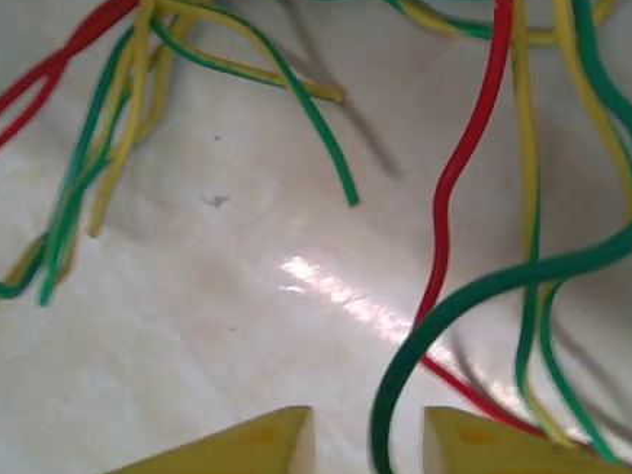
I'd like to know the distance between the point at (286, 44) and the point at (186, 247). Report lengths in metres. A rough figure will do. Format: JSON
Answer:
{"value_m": 0.06}
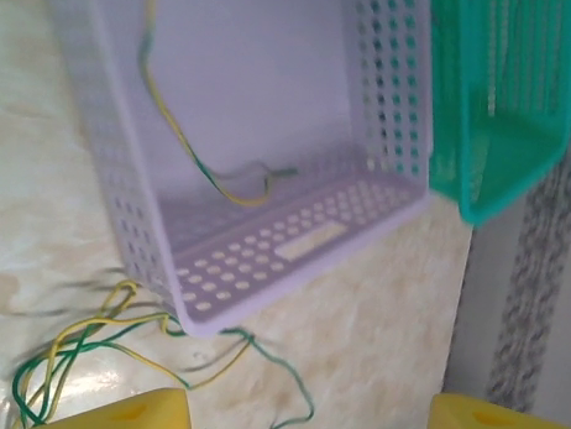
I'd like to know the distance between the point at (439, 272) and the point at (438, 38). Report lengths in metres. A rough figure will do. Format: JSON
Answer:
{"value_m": 0.33}
